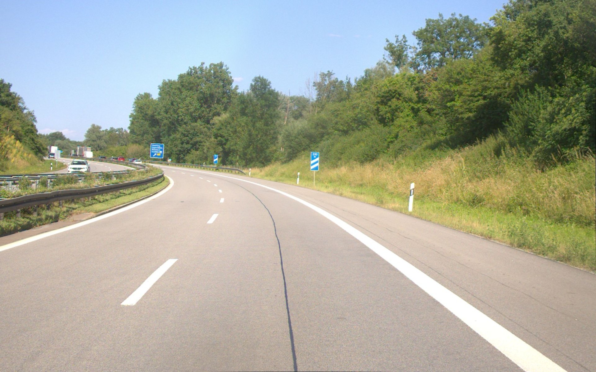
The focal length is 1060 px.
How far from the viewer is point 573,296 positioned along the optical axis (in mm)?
12689

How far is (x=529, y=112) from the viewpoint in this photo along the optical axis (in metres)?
50.9

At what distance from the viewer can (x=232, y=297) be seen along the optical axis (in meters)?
12.7

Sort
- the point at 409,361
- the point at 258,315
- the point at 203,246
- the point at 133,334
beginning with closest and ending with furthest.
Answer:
the point at 409,361, the point at 133,334, the point at 258,315, the point at 203,246

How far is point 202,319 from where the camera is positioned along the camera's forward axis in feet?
35.4

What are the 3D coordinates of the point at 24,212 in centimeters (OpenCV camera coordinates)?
(-709, 79, 2773)

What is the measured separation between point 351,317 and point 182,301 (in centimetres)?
232

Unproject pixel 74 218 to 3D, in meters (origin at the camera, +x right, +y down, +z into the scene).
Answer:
(-6.50, 1.05, 31.19)

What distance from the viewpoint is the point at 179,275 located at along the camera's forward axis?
15103 mm

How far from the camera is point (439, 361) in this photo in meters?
8.48

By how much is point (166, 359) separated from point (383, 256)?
10136 millimetres

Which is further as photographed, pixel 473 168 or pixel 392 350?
pixel 473 168

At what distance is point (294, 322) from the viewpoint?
10.5 metres

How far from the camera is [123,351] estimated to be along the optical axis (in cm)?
893

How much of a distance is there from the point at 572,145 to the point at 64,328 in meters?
30.0

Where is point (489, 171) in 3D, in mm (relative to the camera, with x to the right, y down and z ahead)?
(8239, -434, 45375)

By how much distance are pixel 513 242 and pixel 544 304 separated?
34.9 ft

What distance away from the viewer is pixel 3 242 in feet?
71.6

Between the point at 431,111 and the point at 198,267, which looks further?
the point at 431,111

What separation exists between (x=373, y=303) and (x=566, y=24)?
29.4m

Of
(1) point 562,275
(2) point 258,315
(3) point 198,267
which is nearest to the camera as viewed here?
(2) point 258,315

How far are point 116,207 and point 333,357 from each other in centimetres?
2884

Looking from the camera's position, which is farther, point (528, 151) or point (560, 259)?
point (528, 151)
